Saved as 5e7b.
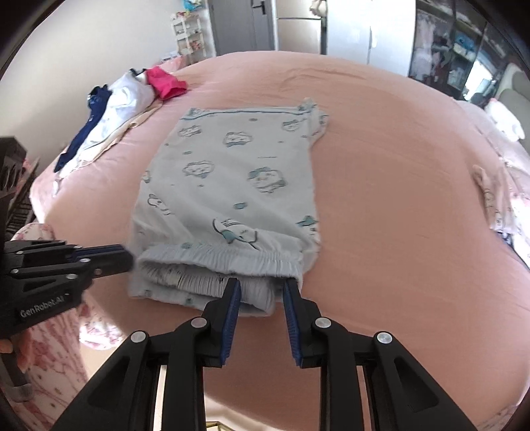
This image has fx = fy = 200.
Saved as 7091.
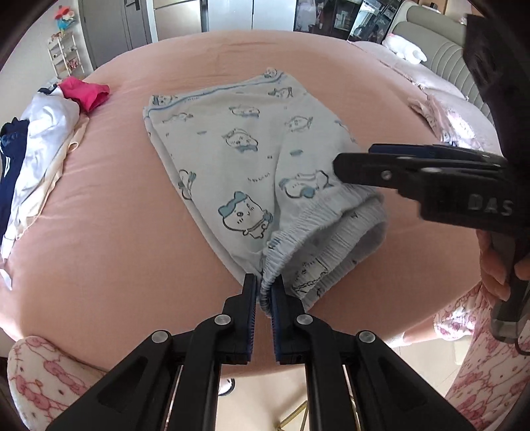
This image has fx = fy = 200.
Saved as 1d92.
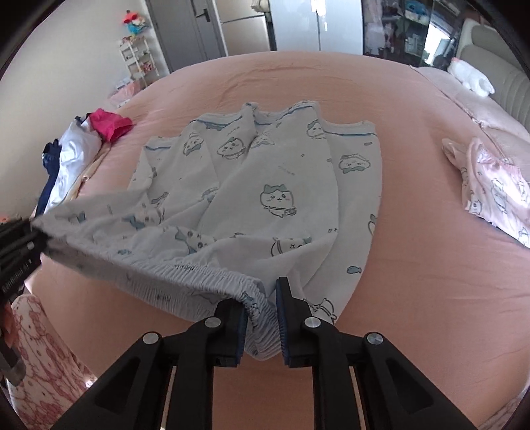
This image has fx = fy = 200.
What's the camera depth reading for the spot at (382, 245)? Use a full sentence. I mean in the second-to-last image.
The camera is separated from the spot at (382, 245) by 16.1 cm.
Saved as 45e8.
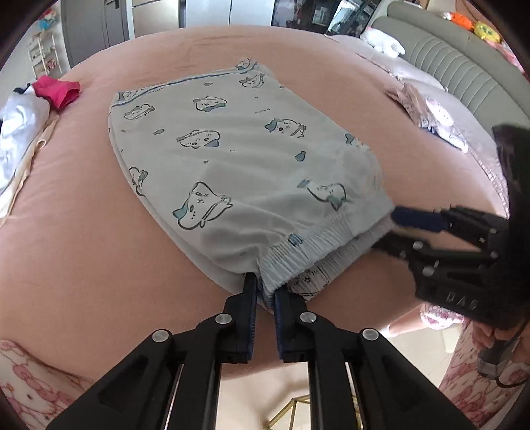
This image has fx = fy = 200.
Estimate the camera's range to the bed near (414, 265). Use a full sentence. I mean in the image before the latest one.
The z-distance from the camera to the bed near (414, 265) is 14.5 cm.
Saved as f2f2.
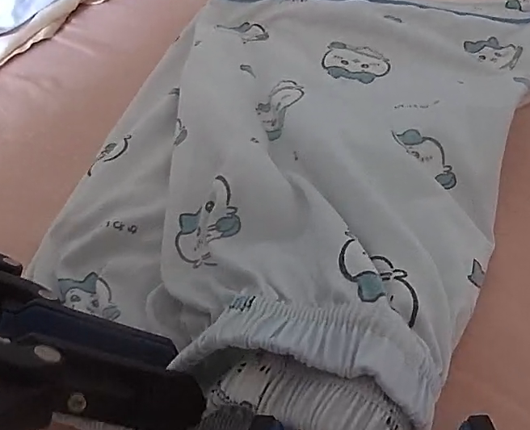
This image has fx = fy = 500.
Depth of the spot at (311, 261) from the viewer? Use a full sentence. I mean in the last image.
From where the picture was taken, the spot at (311, 261) is about 15.8 cm away.
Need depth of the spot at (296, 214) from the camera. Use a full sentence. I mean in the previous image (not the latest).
Relative to the camera, the spot at (296, 214) sits at a depth of 12.1 cm.
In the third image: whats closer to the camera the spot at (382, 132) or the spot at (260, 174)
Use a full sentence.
Between the spot at (260, 174) and the spot at (382, 132), the nearer to the camera turns out to be the spot at (260, 174).
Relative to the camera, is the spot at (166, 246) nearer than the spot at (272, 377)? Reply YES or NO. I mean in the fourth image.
YES
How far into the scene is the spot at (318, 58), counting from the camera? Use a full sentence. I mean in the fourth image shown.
The camera is separated from the spot at (318, 58) by 41.7 cm.
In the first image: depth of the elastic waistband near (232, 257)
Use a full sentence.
From where the picture was taken, the elastic waistband near (232, 257) is about 13.8 cm away.
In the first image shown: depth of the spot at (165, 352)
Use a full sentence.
The depth of the spot at (165, 352) is 6.1 cm.
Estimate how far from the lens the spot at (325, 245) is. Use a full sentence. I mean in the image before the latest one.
The camera's distance to the spot at (325, 245) comes out to 11.3 cm.
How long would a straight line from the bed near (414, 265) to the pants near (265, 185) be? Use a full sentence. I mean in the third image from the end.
distance from the bed near (414, 265) to the pants near (265, 185) is roughly 16.5 cm
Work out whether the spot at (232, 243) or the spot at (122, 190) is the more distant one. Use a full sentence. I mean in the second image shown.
Ranking the spot at (232, 243) and the spot at (122, 190) by depth, the farther comes out as the spot at (122, 190).
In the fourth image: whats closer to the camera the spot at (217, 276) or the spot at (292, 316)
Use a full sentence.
Weighing the spot at (217, 276) against the spot at (292, 316) for camera distance, the nearer is the spot at (292, 316).
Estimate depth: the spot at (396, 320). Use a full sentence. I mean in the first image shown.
The camera depth at the spot at (396, 320) is 12.5 cm.
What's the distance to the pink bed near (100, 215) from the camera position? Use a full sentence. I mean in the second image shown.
The distance between the lens and the pink bed near (100, 215) is 16.2 cm.
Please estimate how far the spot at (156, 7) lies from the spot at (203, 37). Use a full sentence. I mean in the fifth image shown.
The distance from the spot at (156, 7) to the spot at (203, 37) is 11.9 cm.
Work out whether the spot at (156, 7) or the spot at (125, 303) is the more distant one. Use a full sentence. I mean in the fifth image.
Depth comparison of the spot at (156, 7) and the spot at (125, 303): the farther is the spot at (156, 7).
